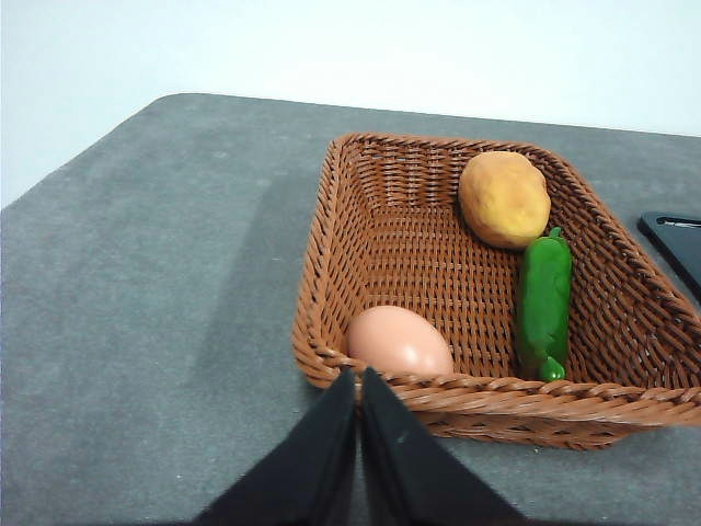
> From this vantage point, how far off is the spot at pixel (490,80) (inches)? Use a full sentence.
Looking through the camera, the spot at pixel (490,80) is about 26.6 inches away.
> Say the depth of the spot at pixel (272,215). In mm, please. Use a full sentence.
The spot at pixel (272,215) appears at a camera distance of 423 millimetres.
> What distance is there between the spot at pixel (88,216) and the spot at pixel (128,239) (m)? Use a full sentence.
Measured point to point, the spot at pixel (88,216) and the spot at pixel (128,239) are 0.053 metres apart.
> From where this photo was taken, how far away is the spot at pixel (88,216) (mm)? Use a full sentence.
Seen from the camera, the spot at pixel (88,216) lies at a depth of 400 millimetres.
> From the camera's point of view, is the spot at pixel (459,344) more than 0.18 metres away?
Yes.
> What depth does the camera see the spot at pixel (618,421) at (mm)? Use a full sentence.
Seen from the camera, the spot at pixel (618,421) lies at a depth of 192 millimetres.
